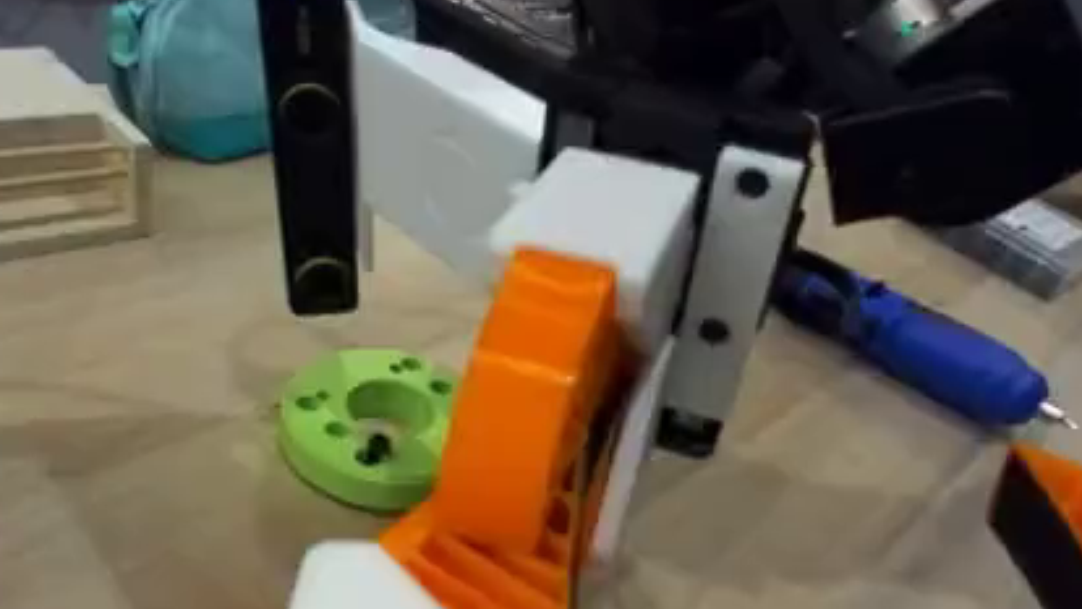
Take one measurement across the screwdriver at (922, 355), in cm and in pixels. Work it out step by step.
Actual size ≈ 4.6 cm
Opposite edges: (907, 385), (944, 316)
Size in pixels = sqrt((944 - 907)^2 + (385 - 316)^2) = 78 px
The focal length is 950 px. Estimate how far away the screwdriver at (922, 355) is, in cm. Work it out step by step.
Depth = focal length * actual size / size in pixels = 950 * 4.6 / 78 = 56.0 cm
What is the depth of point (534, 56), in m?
0.703
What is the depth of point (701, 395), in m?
0.257
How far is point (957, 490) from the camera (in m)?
0.512
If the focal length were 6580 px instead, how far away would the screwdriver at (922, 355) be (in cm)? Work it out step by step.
Depth = focal length * actual size / size in pixels = 6580 * 4.6 / 78 = 388.1 cm
